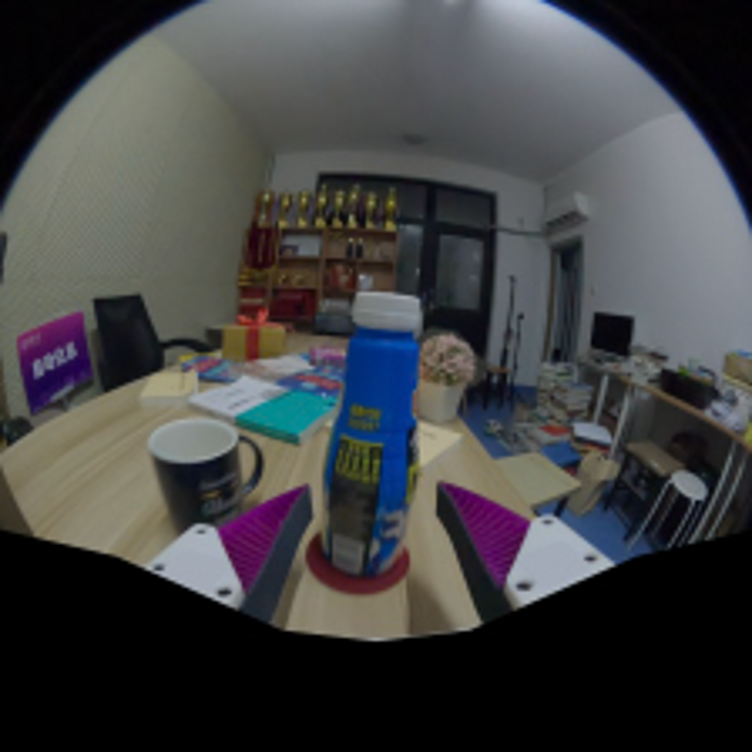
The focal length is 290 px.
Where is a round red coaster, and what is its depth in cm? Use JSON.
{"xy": [360, 575], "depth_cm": 14.8}
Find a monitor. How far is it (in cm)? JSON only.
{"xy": [612, 337], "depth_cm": 197.8}
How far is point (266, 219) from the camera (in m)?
3.358
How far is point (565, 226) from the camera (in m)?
2.867
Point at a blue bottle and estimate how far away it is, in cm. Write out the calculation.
Pixel: (374, 431)
Endpoints: (334, 433), (415, 436)
Size in the image = √((415 − 334)² + (436 − 433)²) = 81 px
True size ≈ 3.7 cm
Distance = focal length × true size ÷ size in the image = 290 × 3.7 ÷ 81 = 13.2 cm
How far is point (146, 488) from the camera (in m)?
0.226
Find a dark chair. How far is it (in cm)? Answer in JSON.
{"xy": [129, 340], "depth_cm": 110.9}
